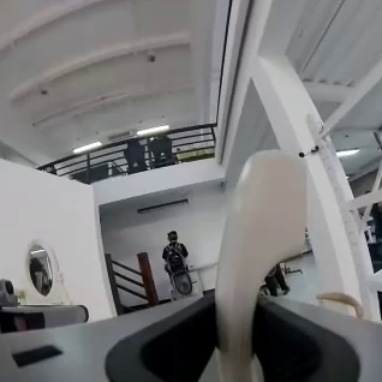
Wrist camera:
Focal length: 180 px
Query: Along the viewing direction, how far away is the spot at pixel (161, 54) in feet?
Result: 15.1 ft
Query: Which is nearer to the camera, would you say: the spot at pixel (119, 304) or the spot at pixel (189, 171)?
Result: The spot at pixel (119, 304)
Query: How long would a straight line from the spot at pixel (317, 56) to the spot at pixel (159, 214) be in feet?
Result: 14.1 ft
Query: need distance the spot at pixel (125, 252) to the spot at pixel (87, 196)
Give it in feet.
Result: 9.1 ft
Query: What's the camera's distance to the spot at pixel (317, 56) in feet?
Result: 4.3 ft
